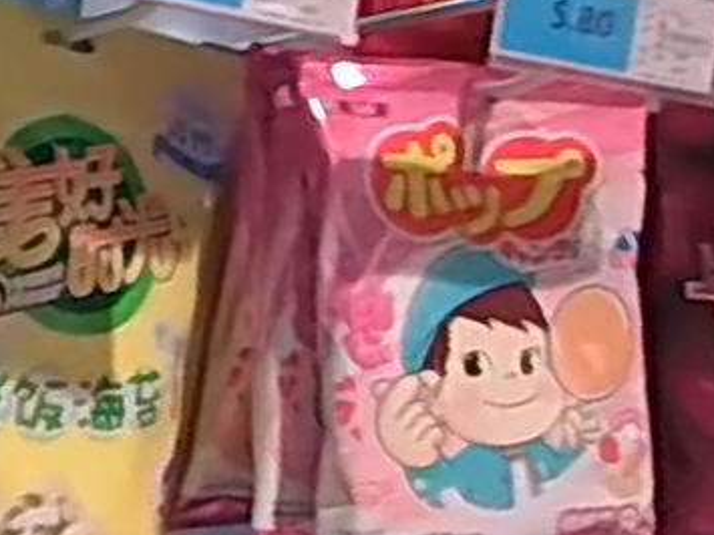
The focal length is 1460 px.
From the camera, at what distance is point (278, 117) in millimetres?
541

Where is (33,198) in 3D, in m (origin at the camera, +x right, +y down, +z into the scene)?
(-0.110, -0.024, 0.490)

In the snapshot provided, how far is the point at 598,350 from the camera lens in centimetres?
56.0

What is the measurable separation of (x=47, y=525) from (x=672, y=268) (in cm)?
27.1

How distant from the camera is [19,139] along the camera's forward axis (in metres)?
0.492

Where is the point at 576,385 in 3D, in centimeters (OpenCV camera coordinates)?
(8.2, 4.4, 55.3)

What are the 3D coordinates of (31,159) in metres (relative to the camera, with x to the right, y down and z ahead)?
(-0.112, -0.037, 0.494)

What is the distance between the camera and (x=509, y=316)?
545 mm

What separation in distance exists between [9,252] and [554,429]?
0.209 meters

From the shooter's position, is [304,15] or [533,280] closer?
[304,15]

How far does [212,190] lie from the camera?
0.572 meters

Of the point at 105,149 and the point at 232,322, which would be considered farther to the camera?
the point at 232,322

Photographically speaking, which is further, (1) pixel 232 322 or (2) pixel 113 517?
(1) pixel 232 322

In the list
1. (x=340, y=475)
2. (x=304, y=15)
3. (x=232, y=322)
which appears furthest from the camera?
(x=232, y=322)

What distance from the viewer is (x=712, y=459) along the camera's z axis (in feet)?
1.946

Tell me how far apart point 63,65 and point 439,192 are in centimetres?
14.4

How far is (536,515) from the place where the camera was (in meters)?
0.539

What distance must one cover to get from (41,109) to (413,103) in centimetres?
13.7

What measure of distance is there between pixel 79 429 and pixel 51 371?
2.4 cm

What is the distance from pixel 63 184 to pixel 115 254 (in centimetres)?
3.3

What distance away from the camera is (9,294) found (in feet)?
1.578

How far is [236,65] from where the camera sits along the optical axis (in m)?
0.566

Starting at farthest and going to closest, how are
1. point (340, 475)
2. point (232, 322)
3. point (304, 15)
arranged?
point (232, 322) → point (340, 475) → point (304, 15)
